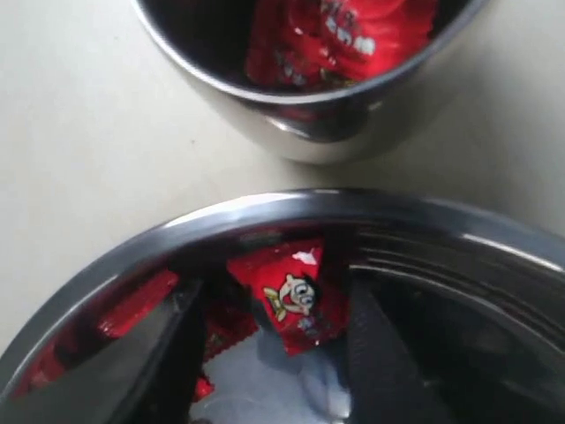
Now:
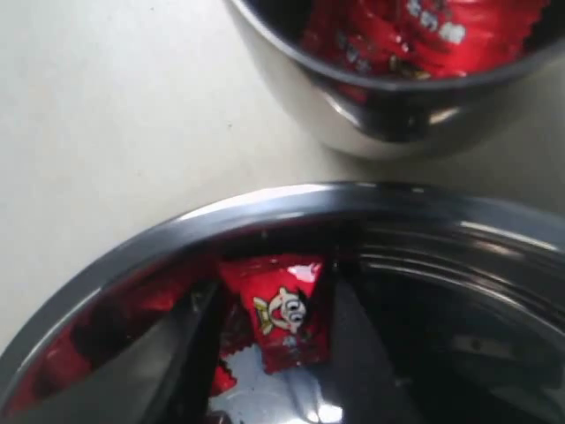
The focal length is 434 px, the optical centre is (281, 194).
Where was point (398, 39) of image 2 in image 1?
[325, 53]
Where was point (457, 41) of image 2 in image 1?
[370, 53]
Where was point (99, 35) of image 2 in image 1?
[70, 65]
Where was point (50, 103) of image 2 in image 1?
[27, 131]
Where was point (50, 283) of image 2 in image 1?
[33, 301]
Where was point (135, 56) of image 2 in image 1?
[104, 83]
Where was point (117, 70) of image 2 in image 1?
[88, 96]
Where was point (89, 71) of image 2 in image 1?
[62, 99]
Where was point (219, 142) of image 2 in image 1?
[185, 158]
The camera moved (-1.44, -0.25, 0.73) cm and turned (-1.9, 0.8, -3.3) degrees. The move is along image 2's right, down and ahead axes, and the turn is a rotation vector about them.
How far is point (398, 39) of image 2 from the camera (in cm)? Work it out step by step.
Match in image 1: (325, 53)
Lens distortion: small
With the camera's turn undone = (325, 53) rotated by (1.9, -0.8, 3.3) degrees = (328, 40)
Disparity in x = 328 - 398 = -70 px
Pixels from centre = 328 - 281 = 47 px
Depth = (focal length * move right - pixels from centre * move ahead) / disparity = (434 * (-1.44) - 47 * 0.73) / (-70) = (-624.96 - 34.31) / (-70) = -659.27 / (-70) = 9.4 cm
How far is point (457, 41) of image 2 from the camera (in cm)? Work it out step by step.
Match in image 1: (370, 53)
Lens distortion: small
With the camera's turn undone = (370, 53) rotated by (1.9, -0.8, 3.3) degrees = (373, 43)
Disparity in x = 373 - 457 = -84 px
Pixels from centre = 373 - 281 = 92 px
Depth = (focal length * move right - pixels from centre * move ahead) / disparity = (434 * (-1.44) - 92 * 0.73) / (-84) = (-624.96 - 67.16) / (-84) = -692.12 / (-84) = 8.2 cm
